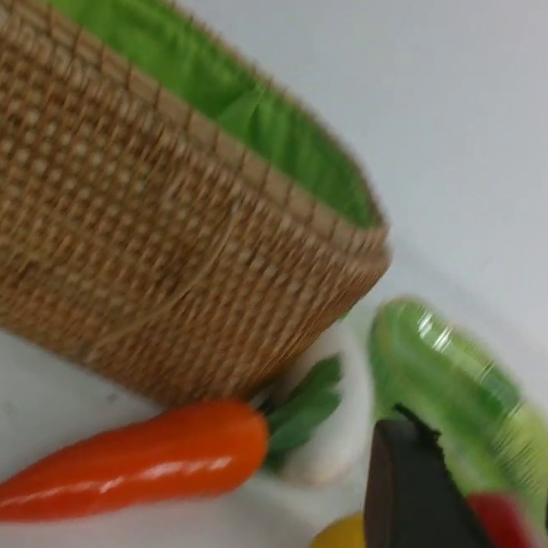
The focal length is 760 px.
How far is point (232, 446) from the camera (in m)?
0.333
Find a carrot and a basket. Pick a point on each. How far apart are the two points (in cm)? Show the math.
Carrot: at (183, 455), depth ~ 31.5 cm
Basket: at (19, 176), depth ~ 29.8 cm
Gap in the image plane ~ 13.0 cm
Depth gap = 31.5 - 29.8 = 1.7 cm
Distance = sqrt(gap in the image plane**2 + depth gap**2) = sqrt(13.0**2 + 1.7**2) = 13.1 cm
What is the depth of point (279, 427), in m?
0.374
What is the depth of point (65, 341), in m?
0.340
